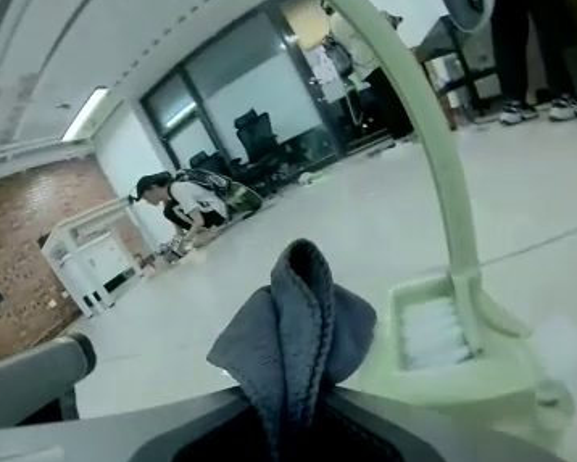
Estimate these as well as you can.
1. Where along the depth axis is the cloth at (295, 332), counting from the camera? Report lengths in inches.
~3.6 in
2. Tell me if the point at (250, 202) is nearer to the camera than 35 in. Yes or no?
no
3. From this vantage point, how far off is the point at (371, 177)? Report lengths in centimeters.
~109.3 cm
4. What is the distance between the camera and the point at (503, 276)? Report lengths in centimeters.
~21.6 cm
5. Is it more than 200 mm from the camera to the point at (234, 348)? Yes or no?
no
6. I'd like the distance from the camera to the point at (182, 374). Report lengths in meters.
~0.335 m
